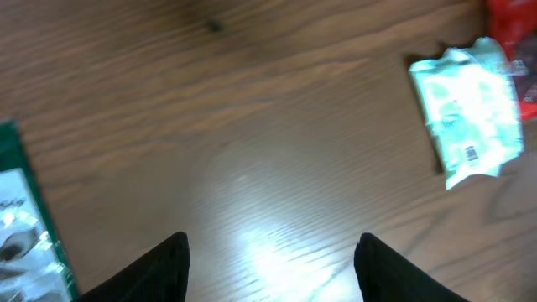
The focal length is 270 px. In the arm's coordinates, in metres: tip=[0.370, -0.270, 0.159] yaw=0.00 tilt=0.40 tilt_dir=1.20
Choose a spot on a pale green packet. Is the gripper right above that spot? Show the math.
Pale green packet: pixel (463, 83)
Where the gripper would land: (243, 172)
Gap right in the picture ≈ 0.200 m
Gap up in the picture ≈ 0.085 m
Picture right, in the arm's axes = (cos(yaw), sin(yaw)) = (cos(0.00), sin(0.00)) = (1.000, 0.000)
Picture up, in the arm's axes = (-sin(yaw), cos(yaw)) = (0.000, 1.000)
Move = gap right × picture right + gap up × picture up = 0.200 × (1.000, 0.000) + 0.085 × (0.000, 1.000) = (0.200, 0.085) m
New position = tip + move = (0.370, -0.270) + (0.200, 0.085) = (0.570, -0.185) m
Length of the move = √(0.200² + 0.085²) = 0.217 m
Lined up (within 0.02 m)? 0.217 ≥ 0.02, so no
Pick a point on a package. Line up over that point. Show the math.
Package: pixel (36, 277)
Where the gripper would land: (243, 172)
Gap right in the picture ≈ -0.176 m
Gap up in the picture ≈ -0.086 m
Picture right, in the arm's axes = (cos(yaw), sin(yaw)) = (cos(0.00), sin(0.00)) = (1.000, 0.000)
Picture up, in the arm's axes = (-sin(yaw), cos(yaw)) = (0.000, 1.000)
Move = gap right × picture right + gap up × picture up = -0.176 × (1.000, 0.000) + (-0.086) × (0.000, 1.000) = (-0.176, -0.086) m
New position = tip + move = (0.370, -0.270) + (-0.176, -0.086) = (0.194, -0.356) m
Length of the move = √((-0.176)² + (-0.086)²) = 0.196 m
Lined up to begin with (within 0.02 m)? 0.196 ≥ 0.02, so no
